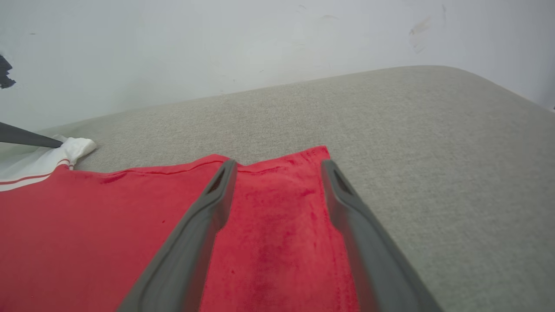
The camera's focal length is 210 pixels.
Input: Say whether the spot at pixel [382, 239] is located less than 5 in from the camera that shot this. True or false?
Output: True.
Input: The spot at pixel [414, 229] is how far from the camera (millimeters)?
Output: 132 mm.
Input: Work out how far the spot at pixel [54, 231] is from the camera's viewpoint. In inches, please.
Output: 6.5 in.
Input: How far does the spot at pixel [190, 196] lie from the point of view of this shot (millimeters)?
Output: 171 mm.
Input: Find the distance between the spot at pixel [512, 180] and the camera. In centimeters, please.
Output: 14.7 cm.
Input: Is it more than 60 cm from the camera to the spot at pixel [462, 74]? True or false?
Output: False.
